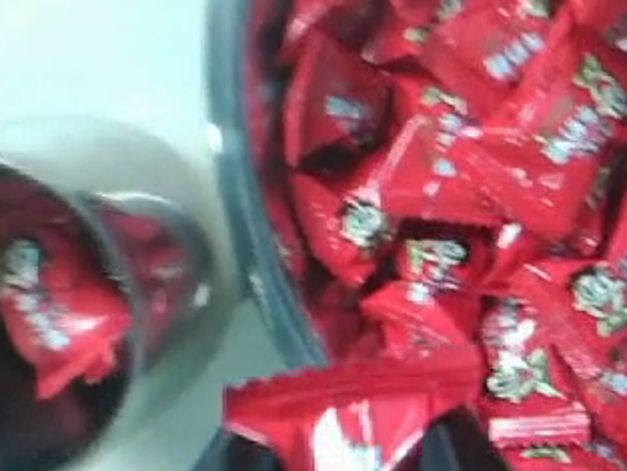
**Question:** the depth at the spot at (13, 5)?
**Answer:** 0.258 m

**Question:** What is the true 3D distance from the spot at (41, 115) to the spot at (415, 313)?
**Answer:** 0.113 m

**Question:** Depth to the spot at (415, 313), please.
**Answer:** 0.226 m

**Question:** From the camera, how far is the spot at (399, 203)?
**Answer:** 0.227 m

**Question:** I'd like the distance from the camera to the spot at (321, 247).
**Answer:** 0.230 m

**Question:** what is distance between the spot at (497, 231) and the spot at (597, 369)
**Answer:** 0.039 m

